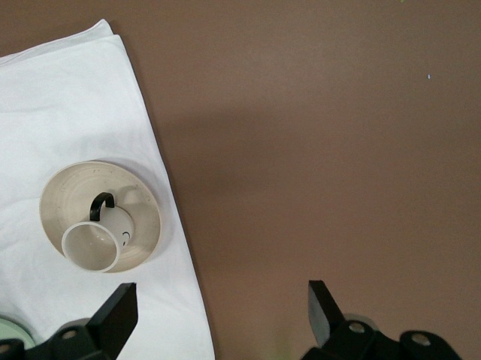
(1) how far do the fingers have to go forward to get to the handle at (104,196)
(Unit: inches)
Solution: 13.1 inches
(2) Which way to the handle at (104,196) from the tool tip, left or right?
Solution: left
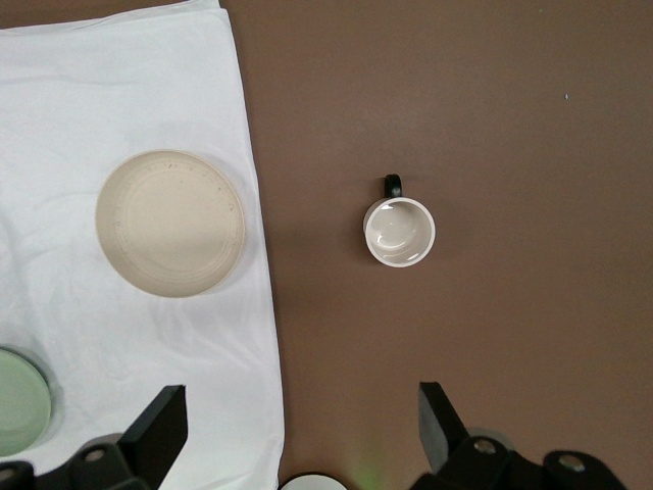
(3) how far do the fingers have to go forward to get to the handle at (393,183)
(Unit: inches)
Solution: 16.3 inches
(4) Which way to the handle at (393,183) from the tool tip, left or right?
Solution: right
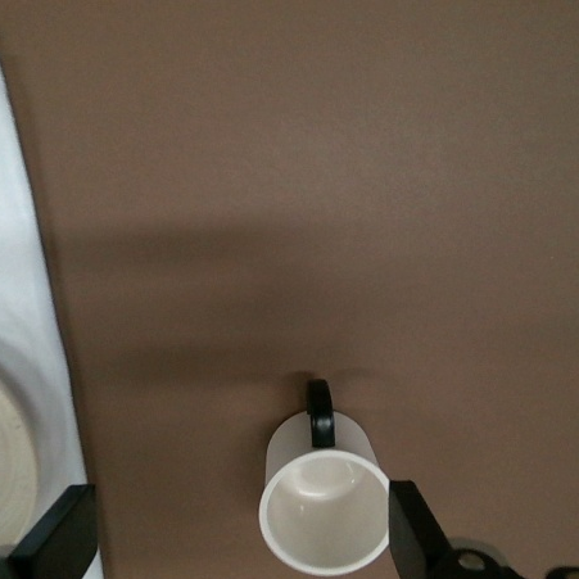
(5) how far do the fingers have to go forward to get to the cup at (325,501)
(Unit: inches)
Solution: 9.7 inches
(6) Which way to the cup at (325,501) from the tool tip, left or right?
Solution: right
